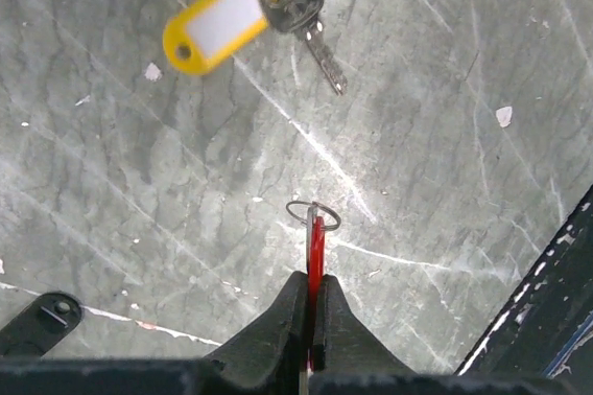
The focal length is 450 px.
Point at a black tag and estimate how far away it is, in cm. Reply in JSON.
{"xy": [36, 325], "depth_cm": 21.0}
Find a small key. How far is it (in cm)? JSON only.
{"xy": [317, 48], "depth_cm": 18.7}
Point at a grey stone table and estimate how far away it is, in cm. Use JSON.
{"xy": [103, 163], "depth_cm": 18.9}
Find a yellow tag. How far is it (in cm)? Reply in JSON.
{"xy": [213, 22], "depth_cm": 17.5}
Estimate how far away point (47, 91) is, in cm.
17.3
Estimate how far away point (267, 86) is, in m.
0.190
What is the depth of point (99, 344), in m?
0.225
